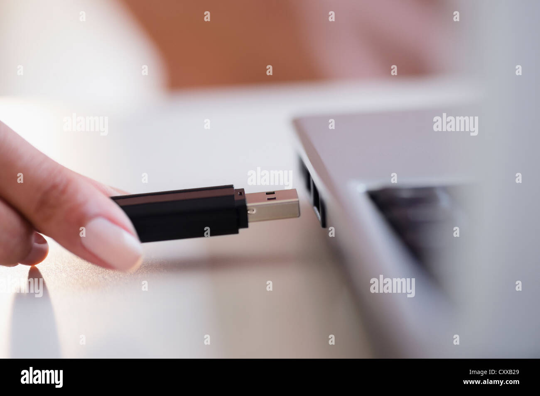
Input: Range to the metal usb connector?
Output: 13.6 centimetres
Input: How far does the laptop port at (318, 204) extend at its longest?
Output: 1.3 centimetres
Input: length the metal usb connector please
Output: 1.2 centimetres
Input: Find the distance between the metal usb connector at (272, 205) and the laptop port at (318, 204).
Output: 1.7 centimetres
